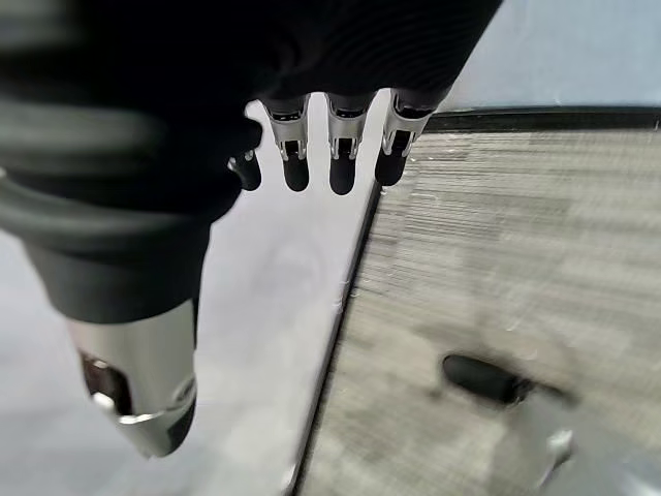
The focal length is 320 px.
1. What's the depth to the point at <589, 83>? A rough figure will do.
51 cm.
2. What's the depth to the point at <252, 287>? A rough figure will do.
48 cm.
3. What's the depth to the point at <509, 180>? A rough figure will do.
63 cm.
